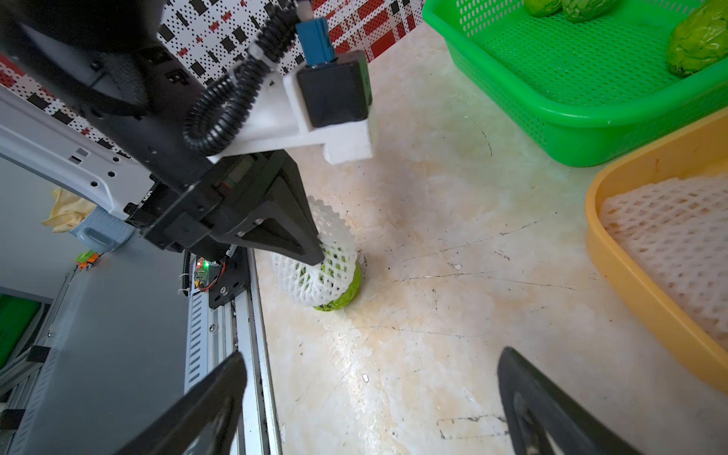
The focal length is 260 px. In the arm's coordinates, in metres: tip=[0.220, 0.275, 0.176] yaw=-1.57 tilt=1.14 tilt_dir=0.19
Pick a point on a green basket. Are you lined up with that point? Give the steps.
Green basket: pixel (580, 81)
Spot straight below the gripper: (440, 403)
Error right in the picture ≈ 0.227 m
Error up in the picture ≈ 0.312 m
Picture right, in the arm's axes = (cos(yaw), sin(yaw)) = (cos(-1.57), sin(-1.57)) = (0.001, -1.000)
Picture up, in the arm's axes = (-sin(yaw), cos(yaw)) = (1.000, 0.001)
Move = error right × picture right + error up × picture up = 0.227 × (0.001, -1.000) + 0.312 × (1.000, 0.001) = (0.312, -0.227) m
Goal = tip + move = (0.220, 0.275) + (0.312, -0.227) = (0.532, 0.048) m
Length of the move = √(0.312² + (-0.227)²) = 0.386 m
Lined up (within 0.02 m)? 0.386 ≥ 0.02, so no
